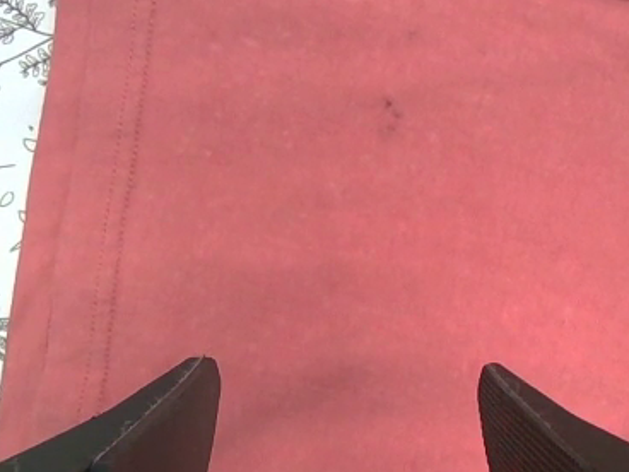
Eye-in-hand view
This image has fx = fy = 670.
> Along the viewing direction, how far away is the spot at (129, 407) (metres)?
0.111
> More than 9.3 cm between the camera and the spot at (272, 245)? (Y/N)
Y
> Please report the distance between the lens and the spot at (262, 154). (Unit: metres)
0.228
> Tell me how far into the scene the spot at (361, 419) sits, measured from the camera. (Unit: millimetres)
221
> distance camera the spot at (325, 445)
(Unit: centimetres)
22.2
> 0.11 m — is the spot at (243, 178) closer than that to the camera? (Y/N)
N
